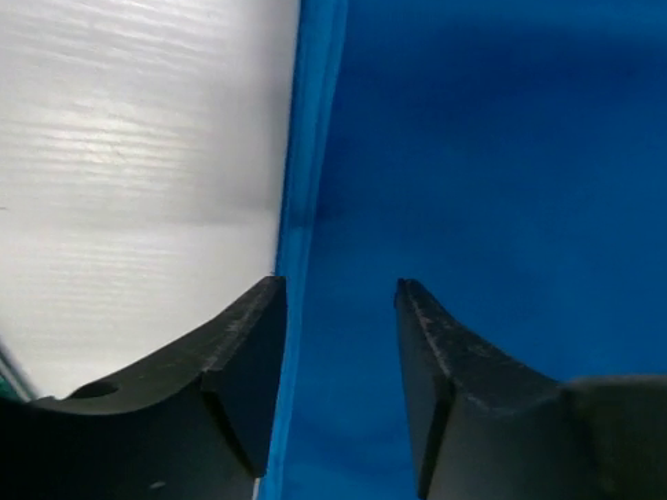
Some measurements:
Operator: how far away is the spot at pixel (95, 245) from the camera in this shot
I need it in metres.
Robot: 0.171 metres
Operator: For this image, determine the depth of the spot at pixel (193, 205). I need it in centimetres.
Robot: 16.7 centimetres
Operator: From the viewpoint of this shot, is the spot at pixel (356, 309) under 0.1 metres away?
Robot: No
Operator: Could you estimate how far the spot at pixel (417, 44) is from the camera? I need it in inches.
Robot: 5.7 inches
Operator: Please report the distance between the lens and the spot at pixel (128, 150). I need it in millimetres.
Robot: 157 millimetres
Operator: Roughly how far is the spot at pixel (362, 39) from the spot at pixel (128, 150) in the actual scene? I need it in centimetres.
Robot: 7.4 centimetres
